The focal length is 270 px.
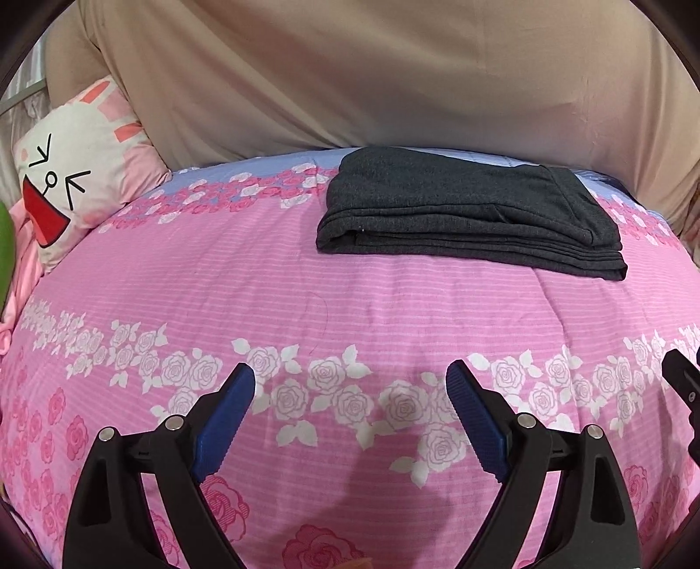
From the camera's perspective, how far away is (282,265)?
0.21 meters

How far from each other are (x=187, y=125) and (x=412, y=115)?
0.41 metres

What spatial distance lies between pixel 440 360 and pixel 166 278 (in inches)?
9.41

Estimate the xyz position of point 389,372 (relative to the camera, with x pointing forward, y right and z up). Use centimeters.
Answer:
(14.2, 2.1, -4.3)

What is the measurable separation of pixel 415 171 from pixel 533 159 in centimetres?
29.2

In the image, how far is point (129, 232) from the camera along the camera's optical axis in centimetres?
29.7

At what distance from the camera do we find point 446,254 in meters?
0.20

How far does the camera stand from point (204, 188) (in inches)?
14.20

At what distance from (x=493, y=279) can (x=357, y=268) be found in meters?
0.10

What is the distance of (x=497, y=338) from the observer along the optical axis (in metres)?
0.15

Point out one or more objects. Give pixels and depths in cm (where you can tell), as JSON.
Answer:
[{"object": "beige drape", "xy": [350, 74], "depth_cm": 28.0}, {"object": "cartoon-face pillow", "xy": [74, 174]}, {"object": "bed", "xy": [245, 280], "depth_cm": 20.0}]

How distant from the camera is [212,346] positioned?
0.16 m

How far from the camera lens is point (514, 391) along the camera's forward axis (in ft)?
0.41

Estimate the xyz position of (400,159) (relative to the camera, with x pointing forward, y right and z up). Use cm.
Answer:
(28.3, 5.6, 15.4)

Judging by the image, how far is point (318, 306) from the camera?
0.585ft

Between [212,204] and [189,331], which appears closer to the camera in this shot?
[189,331]

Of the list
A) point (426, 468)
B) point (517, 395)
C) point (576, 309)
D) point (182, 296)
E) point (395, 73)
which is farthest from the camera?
point (395, 73)

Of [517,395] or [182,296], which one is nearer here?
[517,395]
